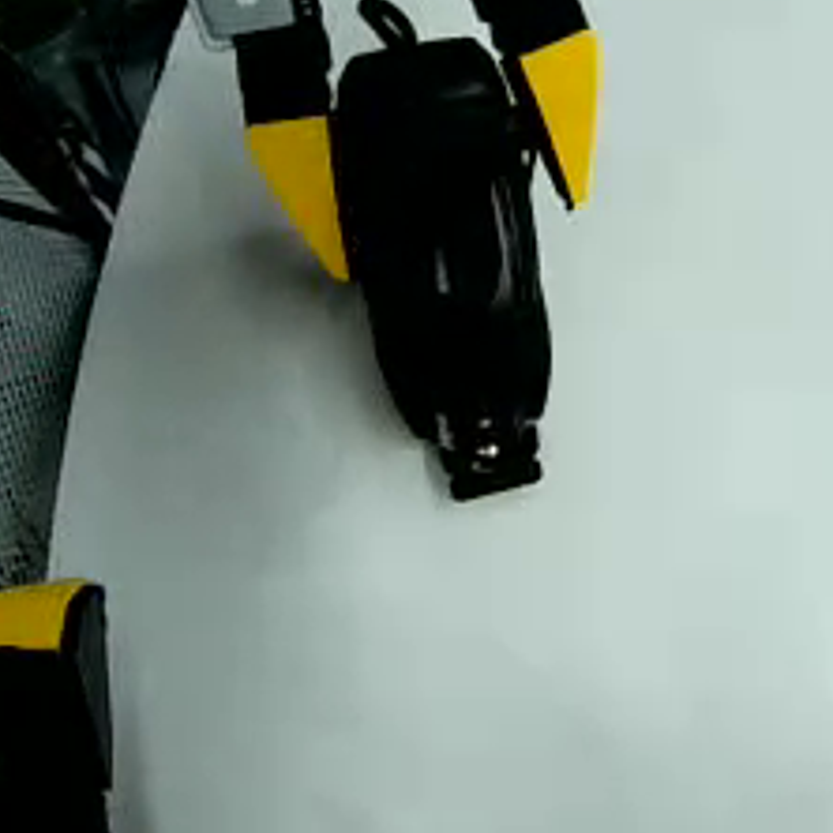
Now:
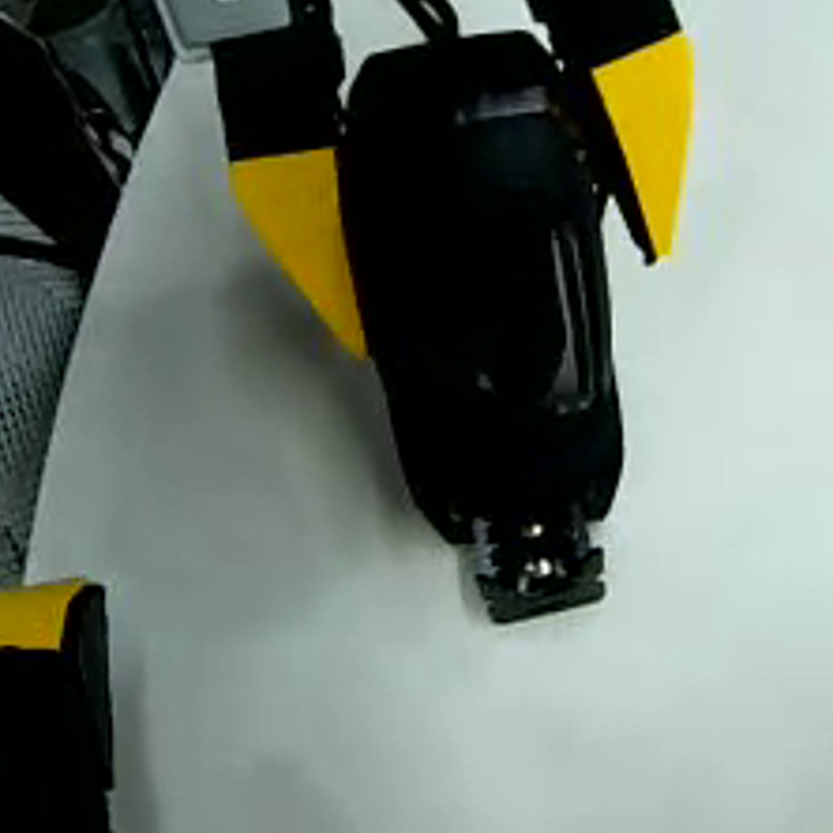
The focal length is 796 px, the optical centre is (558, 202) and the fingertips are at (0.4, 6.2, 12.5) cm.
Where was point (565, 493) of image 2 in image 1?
[509, 393]
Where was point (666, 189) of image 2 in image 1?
[579, 151]
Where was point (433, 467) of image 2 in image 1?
[403, 363]
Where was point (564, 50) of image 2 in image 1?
[501, 44]
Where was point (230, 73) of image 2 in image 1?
[248, 58]
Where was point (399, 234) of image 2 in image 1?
[375, 182]
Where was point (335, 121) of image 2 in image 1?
[326, 98]
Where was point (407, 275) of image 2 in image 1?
[381, 213]
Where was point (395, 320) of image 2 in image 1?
[372, 248]
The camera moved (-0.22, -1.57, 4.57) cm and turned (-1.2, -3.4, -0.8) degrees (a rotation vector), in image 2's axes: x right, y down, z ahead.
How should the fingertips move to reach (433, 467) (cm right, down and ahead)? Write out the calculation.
In image 1: (403, 363)
Lens distortion: small
Corrected for the turn = (403, 363) rotated by (1.2, 3.4, 0.8) degrees = (450, 342)
Disparity in y = 342 - 467 = -125 px
Pixels from centre = 342 - 202 = 140 px
Depth = (focal length * move down - pixels from centre * move ahead) / disparity = (796 * (-1.57) - 140 * 4.57) / (-125) = (-1249.72 - 639.8) / (-125) = -1889.52 / (-125) = 15.1 cm
Right of the camera ≈ -2.5 cm
Down from the camera ≈ 5.3 cm
From the fingertips = (right, down, depth) - fingertips = (-2.5, 5.3, 15.1) - (0.4, 6.2, 12.5) = (-2.9, -0.9, 2.6) cm
Would the fingertips close on that exact spot? no
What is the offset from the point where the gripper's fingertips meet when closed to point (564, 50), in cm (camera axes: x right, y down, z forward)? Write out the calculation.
In image 1: (501, 44)
Lens distortion: too large to triangulate
Depth ≈ 15.2 cm
Right of the camera = (x - centre x) * depth / focal length = (564 - 558) * 15.2 / 796 = 0.1 cm
Down from the camera = (y - centre y) * depth / focal length = (50 - 202) * 15.2 / 796 = -2.9 cm
From the fingertips = (right, down, depth) - fingertips = (0.1, -2.9, 15.2) - (0.4, 6.2, 12.5) = (-0.3, -9.1, 2.7) cm
Would the fingertips close on that exact spot? no
